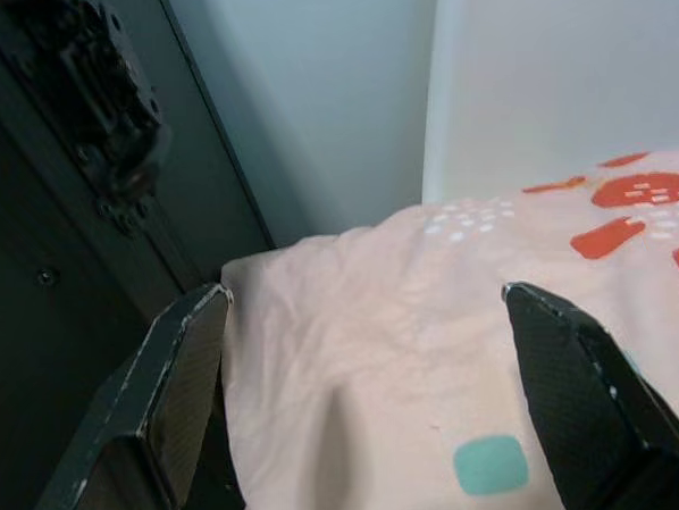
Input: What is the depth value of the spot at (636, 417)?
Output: 6.7 cm.
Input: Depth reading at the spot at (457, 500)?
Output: 14.9 cm.
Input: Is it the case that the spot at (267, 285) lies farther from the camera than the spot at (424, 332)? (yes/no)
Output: Yes.
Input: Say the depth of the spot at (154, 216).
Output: 23.7 cm.
